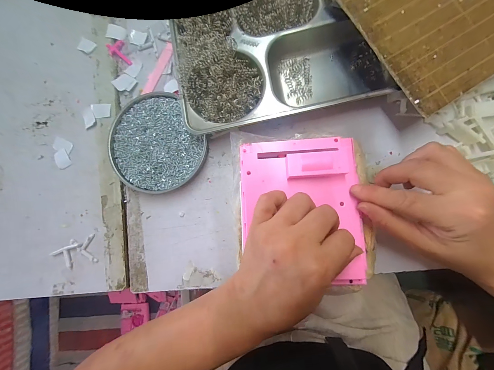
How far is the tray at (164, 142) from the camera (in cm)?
30.5
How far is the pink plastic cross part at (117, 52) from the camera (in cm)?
33.1
